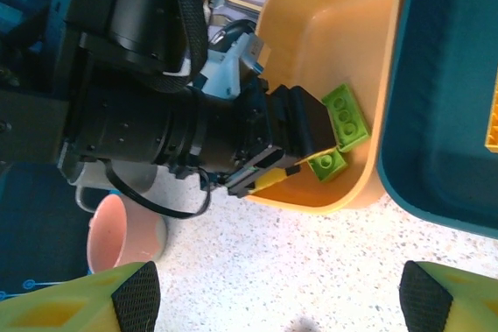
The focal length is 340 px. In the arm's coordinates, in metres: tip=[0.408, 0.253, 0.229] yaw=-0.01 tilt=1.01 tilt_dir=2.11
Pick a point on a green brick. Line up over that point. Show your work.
Green brick: at (352, 128)
Spot straight below the gripper: (470, 275)
Offset right in the picture: about -0.075 m
Offset up in the picture: about 0.132 m
Picture right, in the arm's axes = (cos(yaw), sin(yaw)) = (cos(-0.01), sin(-0.01)) = (1.000, -0.010)
Picture up, in the arm's axes = (-sin(yaw), cos(yaw)) = (0.010, 1.000)
Move = offset right * picture right + offset up * picture up = -0.075 * (1.000, -0.010) + 0.132 * (0.010, 1.000) = (-0.074, 0.133) m
Target = tip + move = (0.408, 0.253) + (-0.074, 0.133) = (0.334, 0.386) m
Distance to move = sqrt((-0.074)^2 + 0.133^2) = 0.152 m
Lined up already (within 0.02 m)? 0.152 >= 0.02, so no
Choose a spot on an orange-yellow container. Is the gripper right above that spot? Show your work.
Orange-yellow container: at (328, 20)
Spot straight below the gripper: (470, 275)
Offset right in the picture: about -0.094 m
Offset up in the picture: about 0.272 m
Picture right, in the arm's axes = (cos(yaw), sin(yaw)) = (cos(-0.01), sin(-0.01)) = (1.000, -0.010)
Picture up, in the arm's axes = (-sin(yaw), cos(yaw)) = (0.010, 1.000)
Move = offset right * picture right + offset up * picture up = -0.094 * (1.000, -0.010) + 0.272 * (0.010, 1.000) = (-0.091, 0.273) m
Target = tip + move = (0.408, 0.253) + (-0.091, 0.273) = (0.317, 0.526) m
Distance to move = sqrt((-0.091)^2 + 0.273^2) = 0.288 m
Lined up (within 0.02 m)? 0.288 >= 0.02, so no
